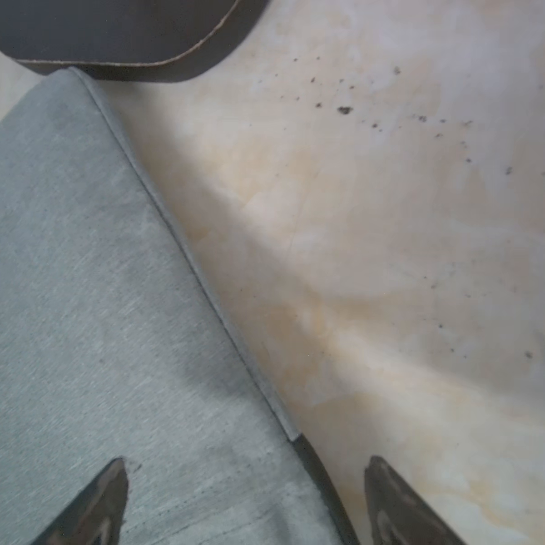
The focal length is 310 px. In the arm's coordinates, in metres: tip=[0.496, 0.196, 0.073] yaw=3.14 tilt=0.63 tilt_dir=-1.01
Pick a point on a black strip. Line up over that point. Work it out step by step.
Black strip: pixel (317, 475)
Spot straight below the gripper: (271, 430)
Error right in the picture ≈ 0.016 m
Error up in the picture ≈ -0.014 m
Picture right, in the arm's axes = (cos(yaw), sin(yaw)) = (cos(3.14), sin(3.14)) = (-1.000, 0.002)
Picture up, in the arm's axes = (-sin(yaw), cos(yaw)) = (-0.002, -1.000)
Move = error right × picture right + error up × picture up = 0.016 × (-1.000, 0.002) + (-0.014) × (-0.002, -1.000) = (-0.016, 0.014) m
New position = tip + move = (0.496, 0.196) + (-0.016, 0.014) = (0.480, 0.210) m
Length of the move = √((-0.016)² + 0.014²) = 0.021 m
Lined up before the move (within 0.02 m)? 0.021 ≥ 0.02, so no
